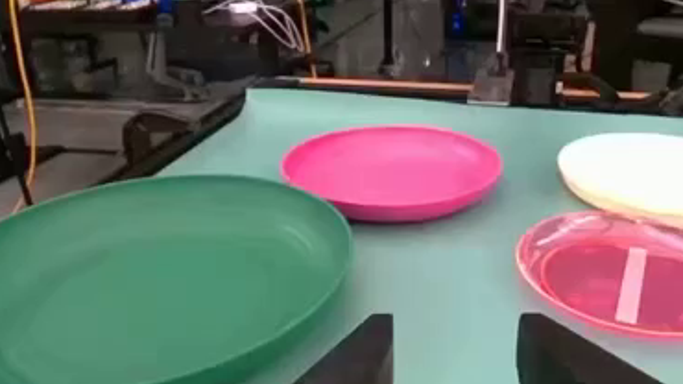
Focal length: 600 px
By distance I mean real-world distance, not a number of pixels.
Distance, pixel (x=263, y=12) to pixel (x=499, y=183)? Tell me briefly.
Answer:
About 1955 millimeters, straight-line.
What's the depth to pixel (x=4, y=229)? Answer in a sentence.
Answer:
It's 414 millimeters away.
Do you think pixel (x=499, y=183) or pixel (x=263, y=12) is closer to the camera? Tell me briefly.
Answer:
Looks like pixel (x=499, y=183).
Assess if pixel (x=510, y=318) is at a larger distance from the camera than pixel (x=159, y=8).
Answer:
Nope
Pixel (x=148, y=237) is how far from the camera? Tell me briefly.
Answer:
Approximately 477 millimeters.
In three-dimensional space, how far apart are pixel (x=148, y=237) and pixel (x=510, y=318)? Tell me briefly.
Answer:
Looks like 282 millimeters.
